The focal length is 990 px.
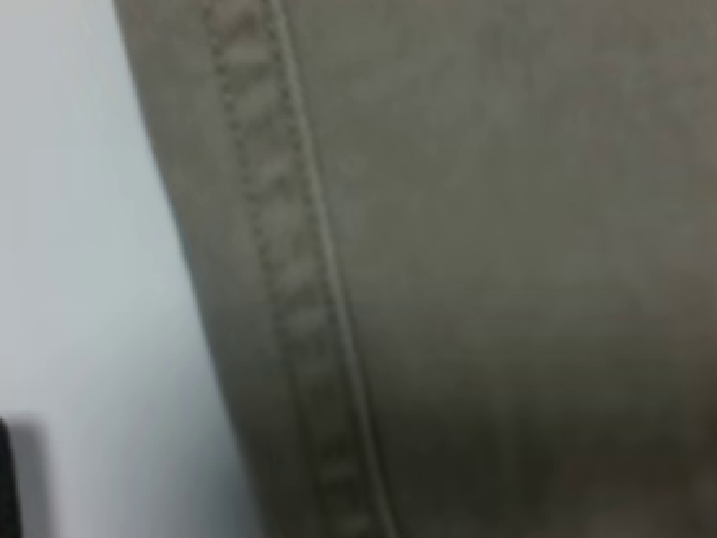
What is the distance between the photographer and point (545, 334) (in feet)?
0.415

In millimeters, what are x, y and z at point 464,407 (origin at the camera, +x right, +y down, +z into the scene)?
(14, 18, 128)

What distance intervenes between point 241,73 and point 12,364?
51 millimetres

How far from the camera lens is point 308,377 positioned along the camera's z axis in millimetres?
123

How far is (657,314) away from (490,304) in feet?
0.073

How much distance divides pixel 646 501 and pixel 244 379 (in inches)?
2.26

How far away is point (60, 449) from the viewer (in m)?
0.136

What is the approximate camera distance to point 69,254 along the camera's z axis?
0.411 feet

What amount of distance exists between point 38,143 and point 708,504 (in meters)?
0.100

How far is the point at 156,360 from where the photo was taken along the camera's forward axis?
131 millimetres

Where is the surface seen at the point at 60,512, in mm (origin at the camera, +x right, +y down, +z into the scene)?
(-41, 34, 140)

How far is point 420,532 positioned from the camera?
0.131m

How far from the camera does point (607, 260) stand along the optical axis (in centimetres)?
12.4

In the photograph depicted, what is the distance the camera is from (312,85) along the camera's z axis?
11.2 cm

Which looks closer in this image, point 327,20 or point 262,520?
point 327,20

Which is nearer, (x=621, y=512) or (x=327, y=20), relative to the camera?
(x=327, y=20)

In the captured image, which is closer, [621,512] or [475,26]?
[475,26]

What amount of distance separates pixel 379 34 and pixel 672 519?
78 mm

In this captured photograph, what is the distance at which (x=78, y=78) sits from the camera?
117 mm

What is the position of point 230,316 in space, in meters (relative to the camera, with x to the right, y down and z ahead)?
(-0.016, 0.006, 0.122)

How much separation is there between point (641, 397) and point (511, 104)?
0.143 feet
